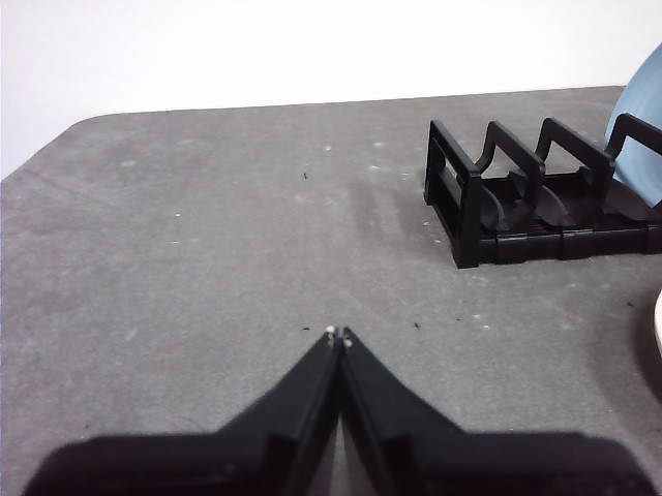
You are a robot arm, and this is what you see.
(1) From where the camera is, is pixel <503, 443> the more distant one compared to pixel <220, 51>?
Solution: No.
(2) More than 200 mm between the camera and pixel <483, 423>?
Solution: Yes.
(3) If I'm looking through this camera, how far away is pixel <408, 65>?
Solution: 736 mm.
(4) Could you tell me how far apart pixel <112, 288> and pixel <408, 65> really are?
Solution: 570 mm.
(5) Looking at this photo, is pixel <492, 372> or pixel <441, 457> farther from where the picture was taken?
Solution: Pixel <492, 372>.
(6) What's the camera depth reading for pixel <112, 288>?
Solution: 352 mm.
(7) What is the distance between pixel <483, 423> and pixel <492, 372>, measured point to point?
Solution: 37 mm.
